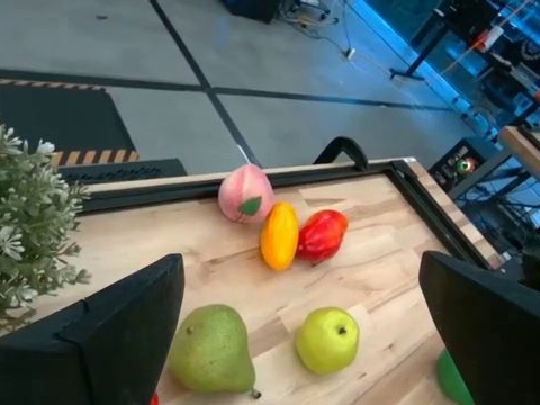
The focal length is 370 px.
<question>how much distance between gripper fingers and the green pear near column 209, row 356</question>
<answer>Around 0.256 m, I'd say.</answer>
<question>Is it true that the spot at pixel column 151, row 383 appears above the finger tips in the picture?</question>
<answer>No.</answer>
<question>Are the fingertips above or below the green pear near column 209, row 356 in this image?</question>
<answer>The fingertips appear above the green pear near column 209, row 356 in the image.</answer>
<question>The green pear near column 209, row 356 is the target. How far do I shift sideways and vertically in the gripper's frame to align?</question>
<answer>Move the gripper 0.064 m left and 0.184 m down.</answer>
